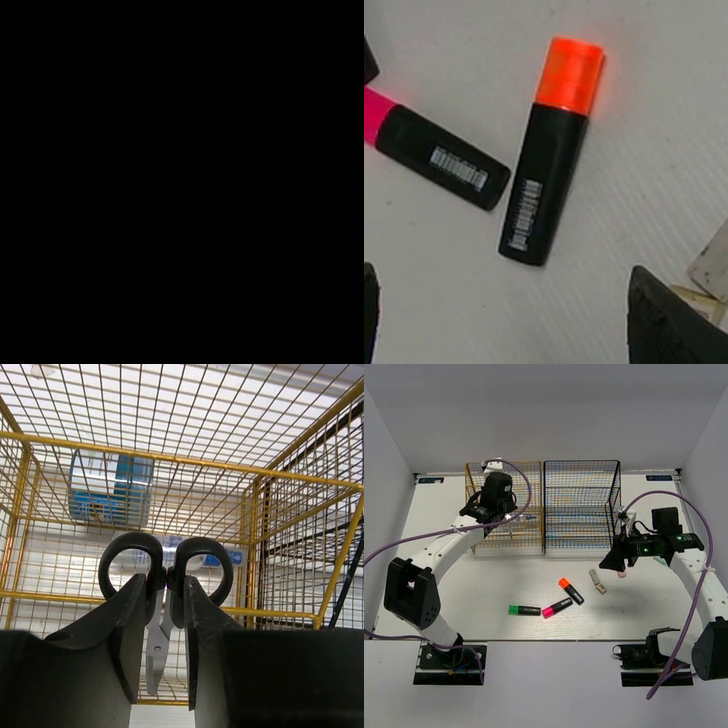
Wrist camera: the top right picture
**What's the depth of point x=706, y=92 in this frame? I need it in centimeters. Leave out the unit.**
30.5

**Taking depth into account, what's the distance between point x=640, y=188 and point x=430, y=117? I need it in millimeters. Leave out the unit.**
122

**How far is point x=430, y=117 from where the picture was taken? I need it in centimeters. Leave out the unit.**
36.5

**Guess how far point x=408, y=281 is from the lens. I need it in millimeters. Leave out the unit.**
359

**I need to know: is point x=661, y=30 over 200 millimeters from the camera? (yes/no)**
yes

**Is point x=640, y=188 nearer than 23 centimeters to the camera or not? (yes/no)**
no

